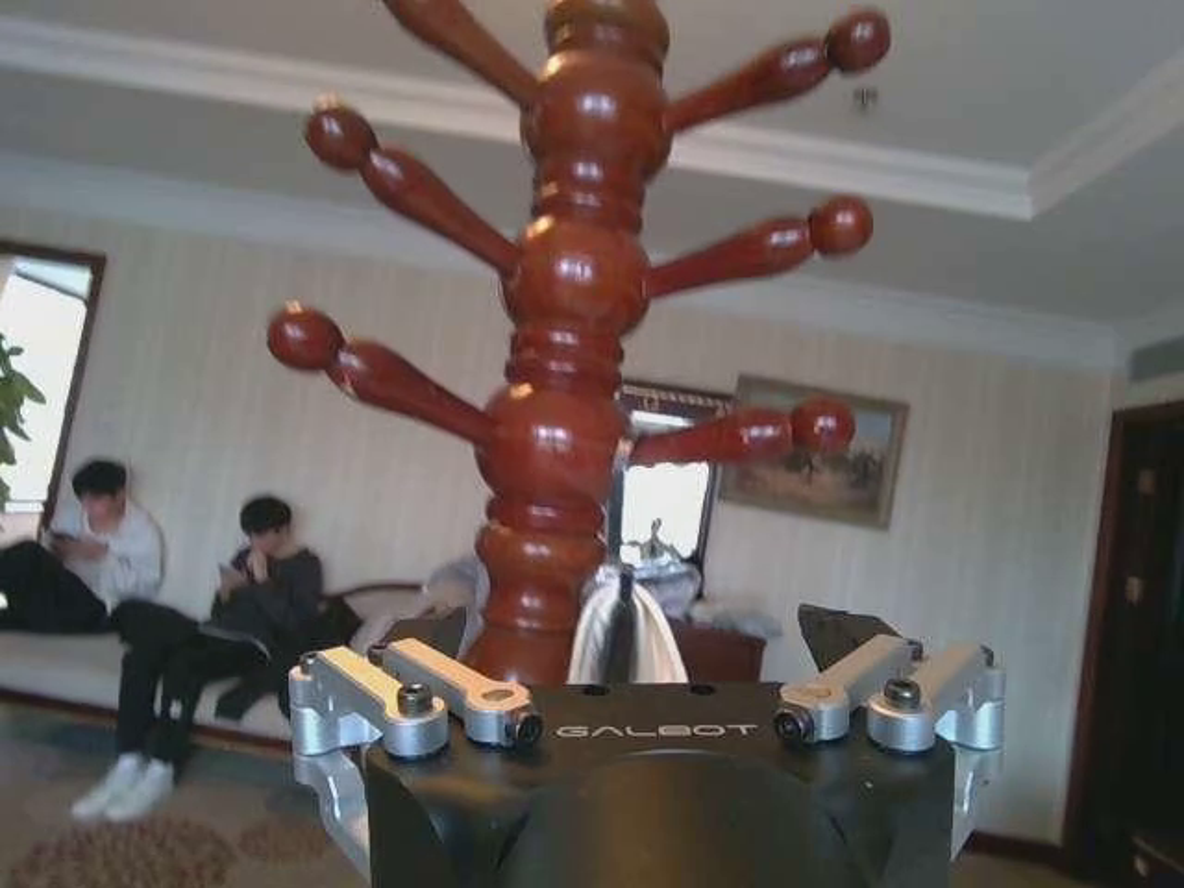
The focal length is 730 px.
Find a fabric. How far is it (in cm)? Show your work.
Location: (50, 600)
Edge pixels: (53, 555), (53, 631)
Span in pixels = 631 - 555 = 76 px
Actual span ≈ 31.0 cm
Distance = focal length · actual span / span in pixels = 730 · 31.0 / 76 = 297.8 cm
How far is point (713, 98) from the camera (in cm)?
39.3
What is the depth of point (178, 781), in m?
2.769
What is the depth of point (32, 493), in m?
3.563
